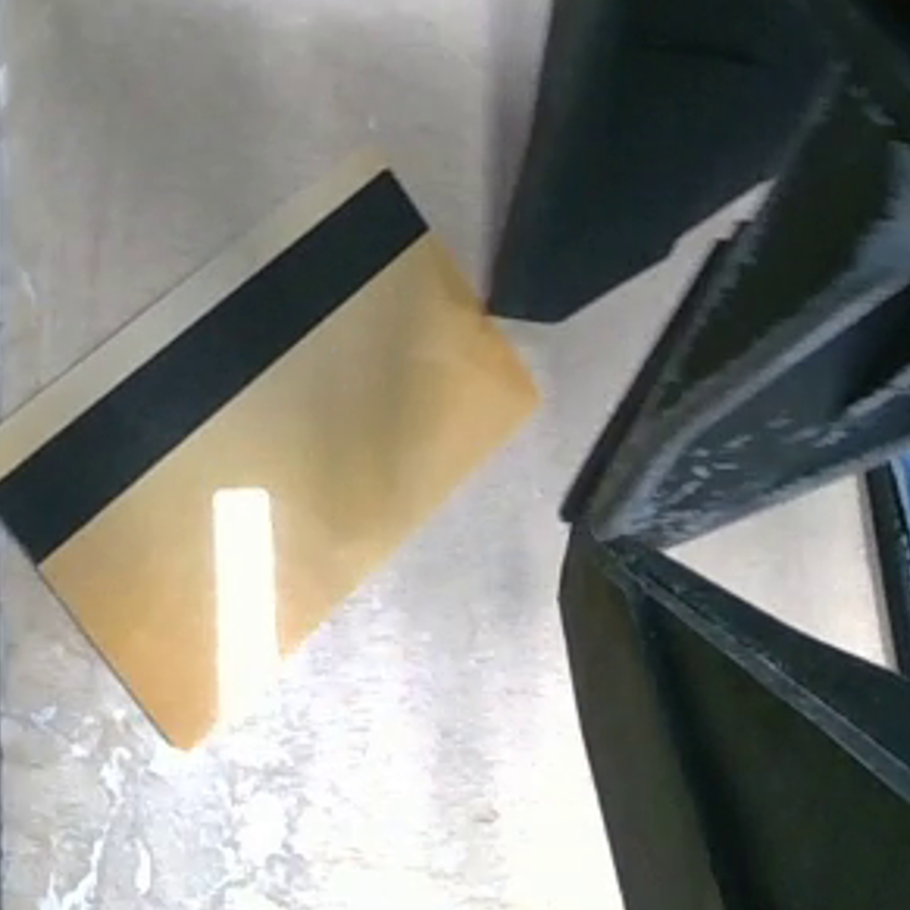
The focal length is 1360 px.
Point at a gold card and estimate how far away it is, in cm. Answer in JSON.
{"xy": [251, 442], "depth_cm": 20.6}
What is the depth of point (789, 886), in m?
0.088
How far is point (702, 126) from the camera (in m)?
0.202
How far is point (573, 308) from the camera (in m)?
0.221
